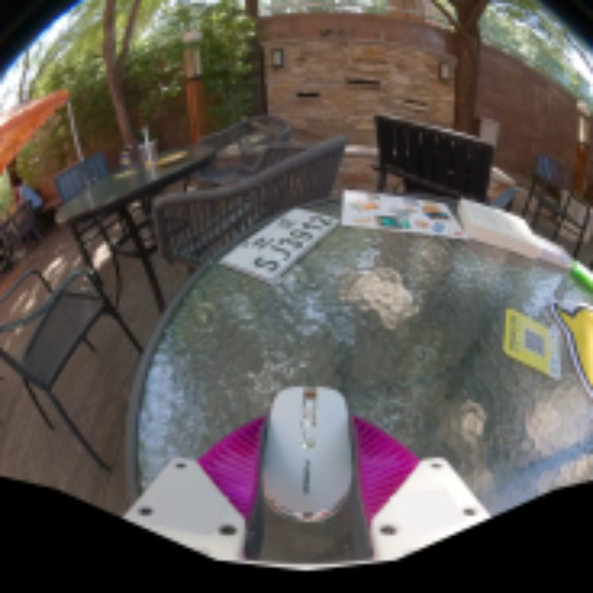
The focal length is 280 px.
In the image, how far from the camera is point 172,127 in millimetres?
3458

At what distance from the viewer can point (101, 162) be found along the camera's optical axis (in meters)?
1.539

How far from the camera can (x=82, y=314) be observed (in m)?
0.807

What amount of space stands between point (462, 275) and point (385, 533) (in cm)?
34.4

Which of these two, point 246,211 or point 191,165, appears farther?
point 191,165

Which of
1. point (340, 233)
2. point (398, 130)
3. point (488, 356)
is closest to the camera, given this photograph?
point (488, 356)

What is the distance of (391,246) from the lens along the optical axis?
1.233 feet

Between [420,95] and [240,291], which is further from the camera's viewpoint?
[420,95]

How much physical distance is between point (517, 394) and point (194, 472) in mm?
272

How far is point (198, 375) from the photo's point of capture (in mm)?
237

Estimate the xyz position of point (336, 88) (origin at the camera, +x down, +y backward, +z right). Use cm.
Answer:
(-282.3, -299.0, 50.4)

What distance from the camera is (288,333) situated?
0.269m

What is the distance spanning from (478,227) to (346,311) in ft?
0.975

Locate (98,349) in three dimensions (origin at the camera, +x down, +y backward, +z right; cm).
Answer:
(26.2, -120.9, -106.5)

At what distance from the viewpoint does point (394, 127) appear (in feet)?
2.802

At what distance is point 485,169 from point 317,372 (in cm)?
89.4

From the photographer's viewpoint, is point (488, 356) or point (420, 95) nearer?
point (488, 356)

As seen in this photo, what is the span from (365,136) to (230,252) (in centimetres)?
376.4

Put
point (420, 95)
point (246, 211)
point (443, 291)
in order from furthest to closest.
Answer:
point (420, 95), point (246, 211), point (443, 291)

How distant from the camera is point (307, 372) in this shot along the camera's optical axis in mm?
235

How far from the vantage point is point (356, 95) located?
3013mm

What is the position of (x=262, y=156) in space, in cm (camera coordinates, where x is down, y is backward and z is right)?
(-61.9, -112.9, -15.2)

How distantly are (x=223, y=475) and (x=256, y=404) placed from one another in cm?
12.6
